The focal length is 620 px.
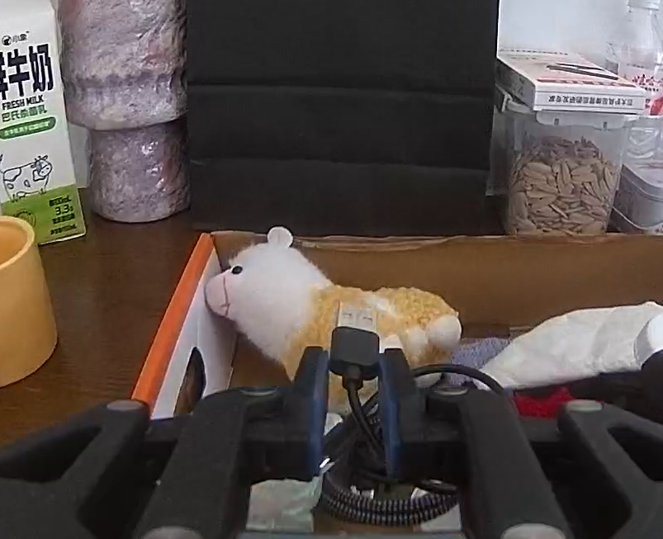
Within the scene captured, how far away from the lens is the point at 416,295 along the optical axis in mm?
333

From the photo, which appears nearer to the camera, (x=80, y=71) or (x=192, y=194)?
(x=80, y=71)

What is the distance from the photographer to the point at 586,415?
0.089 meters

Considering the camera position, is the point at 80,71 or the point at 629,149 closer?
the point at 80,71

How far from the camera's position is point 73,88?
18.99 inches

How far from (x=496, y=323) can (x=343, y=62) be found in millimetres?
236

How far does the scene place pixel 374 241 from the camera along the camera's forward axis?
36.5 cm

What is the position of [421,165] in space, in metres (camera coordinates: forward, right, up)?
(0.501, 0.074, 0.085)

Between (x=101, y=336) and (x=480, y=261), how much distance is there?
24.9 cm

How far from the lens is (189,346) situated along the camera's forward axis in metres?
0.292

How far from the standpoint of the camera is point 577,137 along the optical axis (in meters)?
0.466

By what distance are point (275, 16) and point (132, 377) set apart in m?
0.294

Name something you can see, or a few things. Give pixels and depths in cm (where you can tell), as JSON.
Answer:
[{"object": "black USB cable plug", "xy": [355, 343]}, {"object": "white-and-yellow plush sheep", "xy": [326, 309], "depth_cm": 29.6}, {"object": "red-and-orange cardboard box", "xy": [177, 321], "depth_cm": 28.3}]

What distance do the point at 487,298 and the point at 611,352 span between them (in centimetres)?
13.1

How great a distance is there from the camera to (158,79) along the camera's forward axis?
48.6 cm

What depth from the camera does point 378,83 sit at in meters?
0.474

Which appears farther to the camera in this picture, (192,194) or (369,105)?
(192,194)

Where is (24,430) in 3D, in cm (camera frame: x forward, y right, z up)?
(30.6, -17.1, -9.3)
